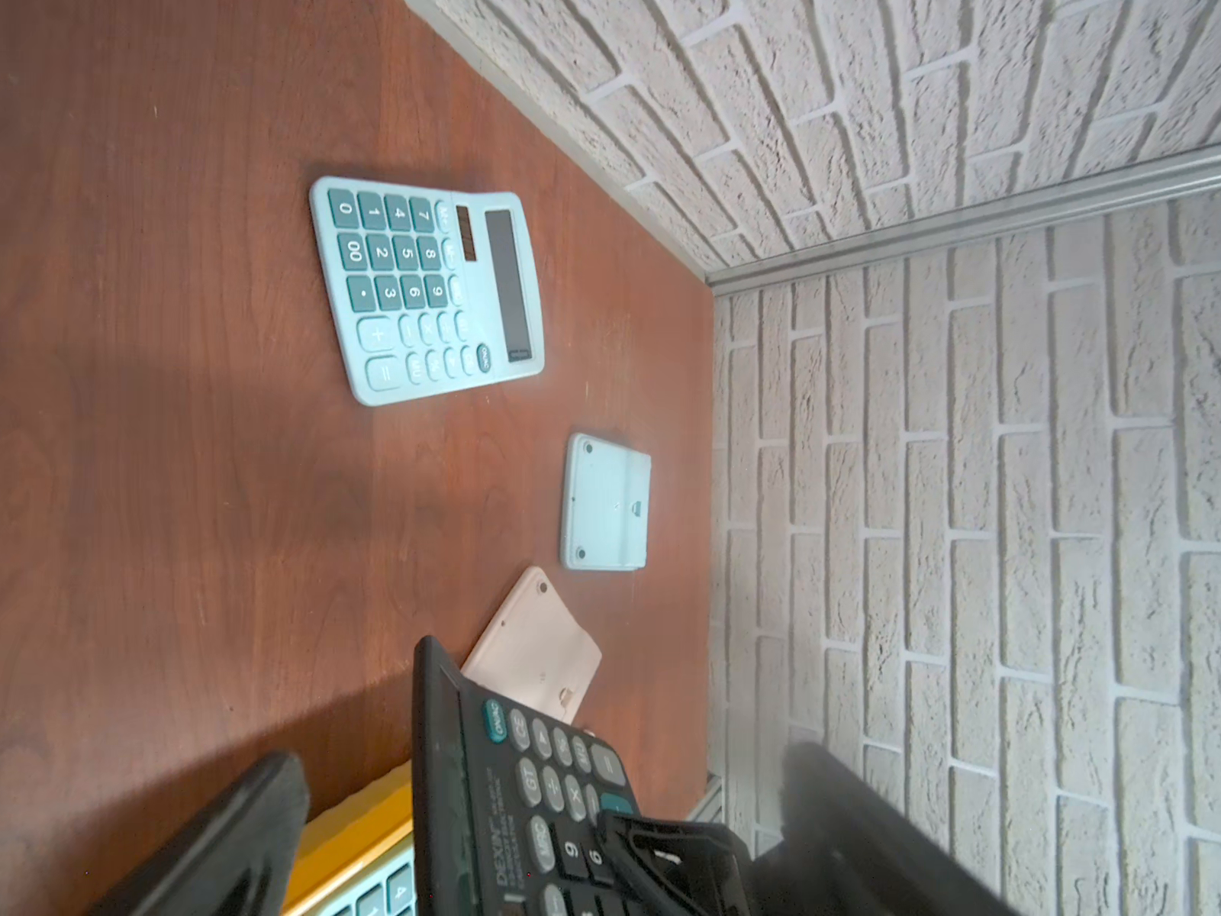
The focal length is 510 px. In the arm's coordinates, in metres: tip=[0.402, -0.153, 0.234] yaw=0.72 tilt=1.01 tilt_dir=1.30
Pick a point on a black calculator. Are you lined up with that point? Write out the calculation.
Black calculator: at (514, 784)
Spot straight below the gripper: (146, 598)
Offset right in the image ~ 0.067 m
Offset up in the image ~ -0.054 m
Image right, in the arm's axes = (cos(yaw), sin(yaw)) = (cos(0.72), sin(0.72)) = (0.752, 0.659)
Image up, in the arm's axes = (-sin(yaw), cos(yaw)) = (-0.659, 0.752)
Move = offset right * image right + offset up * image up = 0.067 * (0.752, 0.659) + (-0.054) * (-0.659, 0.752) = (0.086, 0.004) m
Target = tip + move = (0.402, -0.153) + (0.086, 0.004) = (0.488, -0.149) m
Distance to move = sqrt(0.086**2 + 0.004**2) = 0.086 m
Lined up (within 0.02 m)? 0.086 >= 0.02, so no
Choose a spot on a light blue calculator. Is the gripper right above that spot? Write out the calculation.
Light blue calculator: at (423, 253)
Spot straight below the gripper: (146, 598)
Offset right in the image ~ 0.136 m
Offset up in the image ~ 0.184 m
Image right, in the arm's axes = (cos(yaw), sin(yaw)) = (cos(0.72), sin(0.72)) = (0.752, 0.659)
Image up, in the arm's axes = (-sin(yaw), cos(yaw)) = (-0.659, 0.752)
Move = offset right * image right + offset up * image up = 0.136 * (0.752, 0.659) + 0.184 * (-0.659, 0.752) = (-0.019, 0.228) m
Target = tip + move = (0.402, -0.153) + (-0.019, 0.228) = (0.383, 0.075) m
Distance to move = sqrt((-0.019)**2 + 0.228**2) = 0.229 m
Lined up (within 0.02 m)? 0.229 >= 0.02, so no
